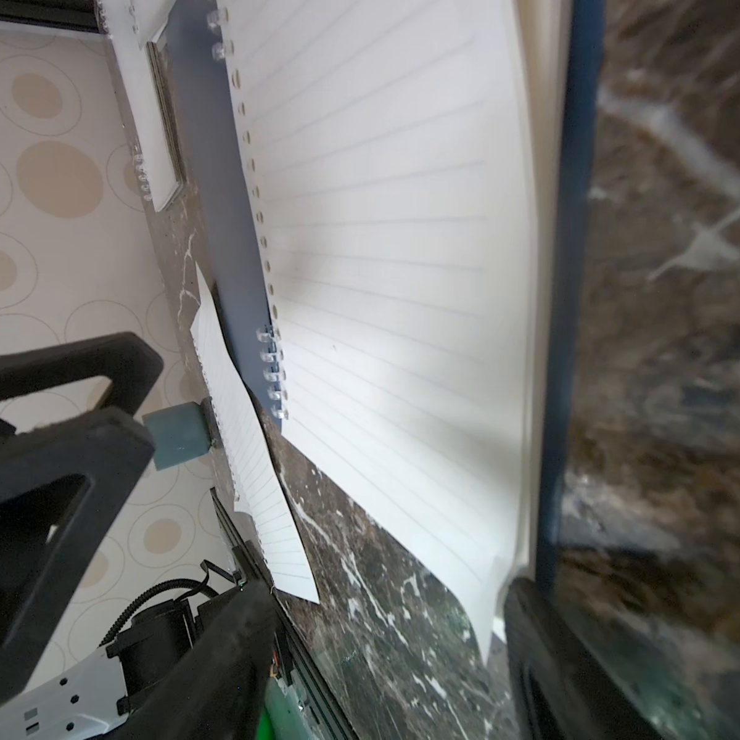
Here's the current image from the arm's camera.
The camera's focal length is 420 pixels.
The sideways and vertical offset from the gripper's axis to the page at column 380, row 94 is 0.003 m to the left and 0.098 m up.
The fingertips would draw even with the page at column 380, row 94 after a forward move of 0.049 m.
